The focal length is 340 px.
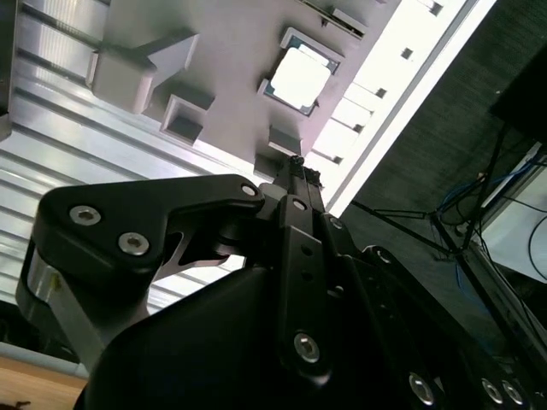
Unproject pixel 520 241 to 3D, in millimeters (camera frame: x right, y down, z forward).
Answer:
(953, 146, 1284)

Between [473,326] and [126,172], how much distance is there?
6.368ft

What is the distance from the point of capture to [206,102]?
307 mm

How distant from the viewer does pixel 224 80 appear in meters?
0.32

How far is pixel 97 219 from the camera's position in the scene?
7.4cm

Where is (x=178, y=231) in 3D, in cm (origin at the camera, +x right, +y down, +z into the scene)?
(-2.6, 0.8, 9.4)

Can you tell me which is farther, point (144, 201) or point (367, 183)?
point (367, 183)

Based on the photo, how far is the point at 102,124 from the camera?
0.35 meters

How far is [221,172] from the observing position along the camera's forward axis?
1.238ft

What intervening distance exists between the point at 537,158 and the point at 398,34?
3.171 ft

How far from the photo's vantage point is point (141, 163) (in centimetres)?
37.2

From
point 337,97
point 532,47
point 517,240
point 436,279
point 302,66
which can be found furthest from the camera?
point 436,279

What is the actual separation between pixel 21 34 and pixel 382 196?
1258mm

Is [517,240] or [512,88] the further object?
[517,240]

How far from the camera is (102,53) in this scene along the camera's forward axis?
177 millimetres

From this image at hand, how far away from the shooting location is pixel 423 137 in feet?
4.01

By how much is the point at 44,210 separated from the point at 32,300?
26 millimetres

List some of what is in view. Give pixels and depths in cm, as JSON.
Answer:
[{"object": "table", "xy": [385, 85], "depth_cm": 32.2}]
